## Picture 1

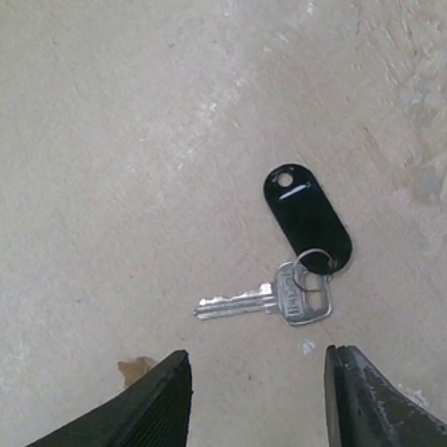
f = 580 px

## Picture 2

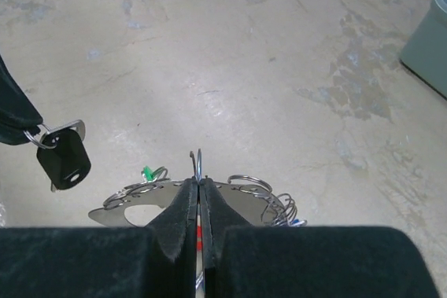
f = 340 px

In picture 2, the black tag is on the left.
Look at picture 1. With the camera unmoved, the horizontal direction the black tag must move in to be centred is left.
